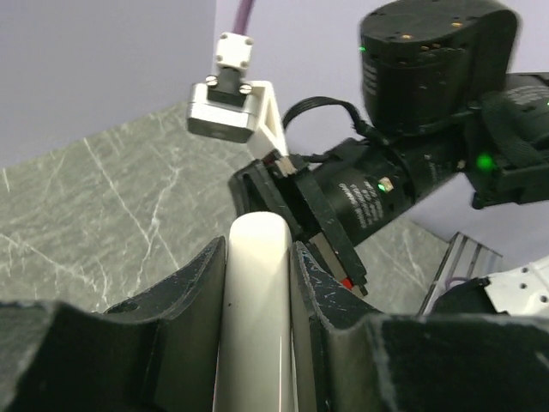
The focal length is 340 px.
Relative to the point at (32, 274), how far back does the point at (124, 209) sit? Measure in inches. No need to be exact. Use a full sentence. The depth offset of the point at (124, 209) relative to the point at (32, 274) is 4 in.
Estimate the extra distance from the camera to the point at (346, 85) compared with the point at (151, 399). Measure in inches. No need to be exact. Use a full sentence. The additional distance from the camera to the point at (346, 85), beyond the point at (151, 399), is 24 in.
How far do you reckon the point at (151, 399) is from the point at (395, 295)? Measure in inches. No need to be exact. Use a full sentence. Between the point at (151, 399) and the point at (395, 295), the distance is 22 in.
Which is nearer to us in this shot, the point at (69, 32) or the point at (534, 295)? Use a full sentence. For the point at (69, 32) versus the point at (534, 295), closer to the camera is the point at (534, 295).
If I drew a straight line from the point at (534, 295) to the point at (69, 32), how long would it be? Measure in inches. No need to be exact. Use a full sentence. The distance from the point at (534, 295) to the point at (69, 32) is 30 in.
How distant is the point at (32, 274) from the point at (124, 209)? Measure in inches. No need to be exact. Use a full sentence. The 3D distance between the point at (124, 209) and the point at (32, 274) comes to 6 in.
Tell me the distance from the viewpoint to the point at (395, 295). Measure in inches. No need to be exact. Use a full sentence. Along the camera's viewing axis, the point at (395, 295) is 22 in out.
